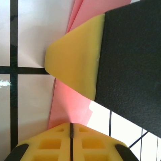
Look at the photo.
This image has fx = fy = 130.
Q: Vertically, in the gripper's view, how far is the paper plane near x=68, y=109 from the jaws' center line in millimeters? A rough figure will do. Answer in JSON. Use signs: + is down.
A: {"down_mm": -11}
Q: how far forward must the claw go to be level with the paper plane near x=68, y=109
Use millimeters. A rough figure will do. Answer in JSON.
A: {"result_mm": 9}
